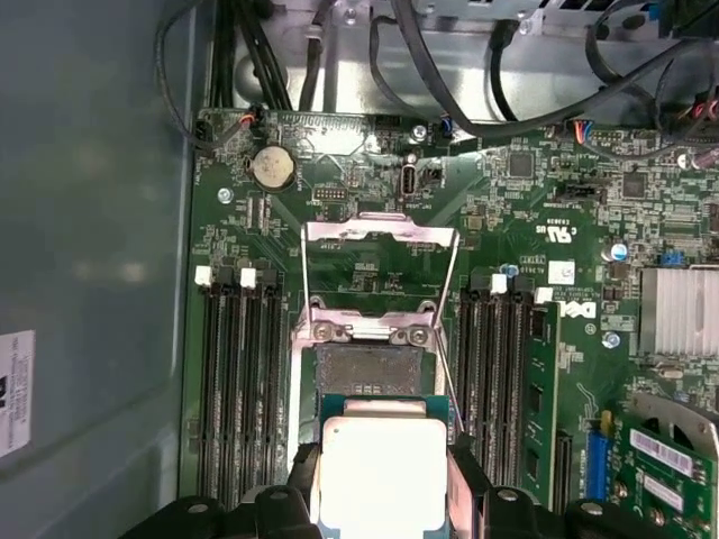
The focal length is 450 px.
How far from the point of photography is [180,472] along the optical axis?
0.216 m

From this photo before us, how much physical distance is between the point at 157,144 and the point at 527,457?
21.8 cm

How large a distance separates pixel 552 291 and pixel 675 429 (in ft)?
0.253

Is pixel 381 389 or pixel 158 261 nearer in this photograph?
pixel 158 261

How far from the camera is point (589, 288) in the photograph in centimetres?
22.2

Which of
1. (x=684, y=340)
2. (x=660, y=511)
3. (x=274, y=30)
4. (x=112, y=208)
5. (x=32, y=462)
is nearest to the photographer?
(x=32, y=462)

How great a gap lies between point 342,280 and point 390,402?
7.9 cm

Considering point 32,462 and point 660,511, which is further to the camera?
point 660,511

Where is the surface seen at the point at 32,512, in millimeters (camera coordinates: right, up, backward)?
(-88, -64, -119)

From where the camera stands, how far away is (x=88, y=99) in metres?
0.135

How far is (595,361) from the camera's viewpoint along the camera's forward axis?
222 mm

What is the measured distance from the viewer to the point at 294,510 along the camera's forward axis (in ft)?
0.328

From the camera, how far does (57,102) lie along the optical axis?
12.1 centimetres

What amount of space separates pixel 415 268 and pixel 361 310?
0.034 metres

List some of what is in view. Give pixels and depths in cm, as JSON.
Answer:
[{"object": "cpu", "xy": [382, 473], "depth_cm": 15.1}]

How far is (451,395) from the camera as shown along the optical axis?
216 mm

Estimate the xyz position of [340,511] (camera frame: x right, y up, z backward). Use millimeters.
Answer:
(-6, -81, -152)

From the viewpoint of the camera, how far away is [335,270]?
0.220 metres
